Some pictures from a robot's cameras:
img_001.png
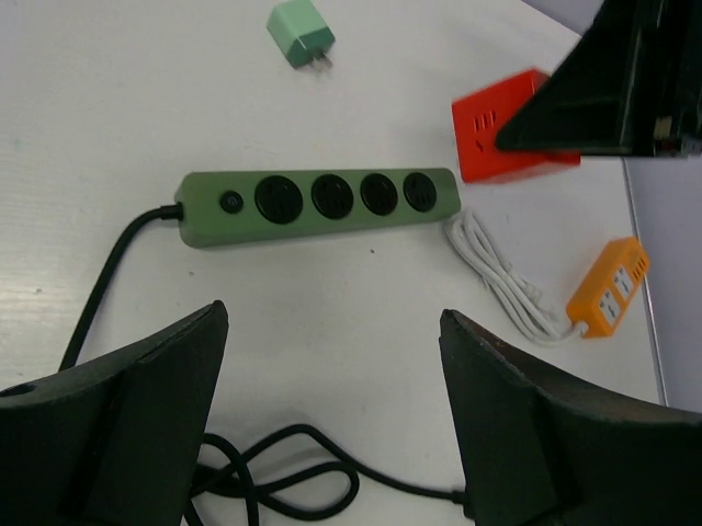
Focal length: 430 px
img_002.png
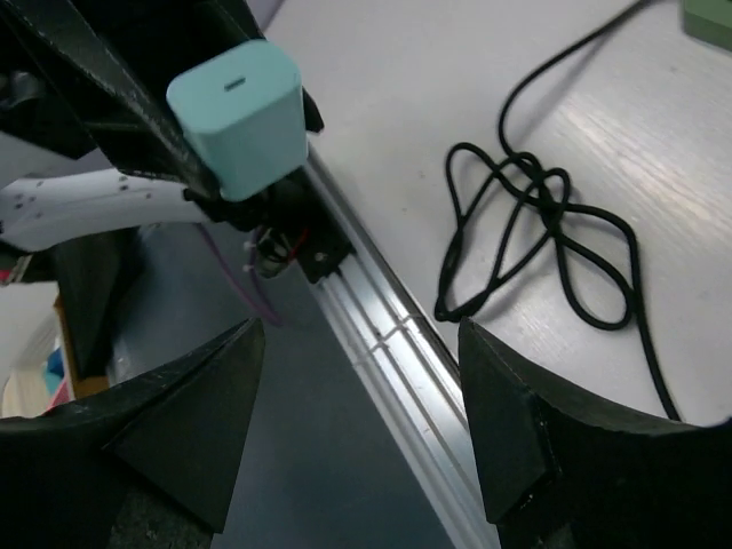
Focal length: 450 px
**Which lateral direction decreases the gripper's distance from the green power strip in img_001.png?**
left

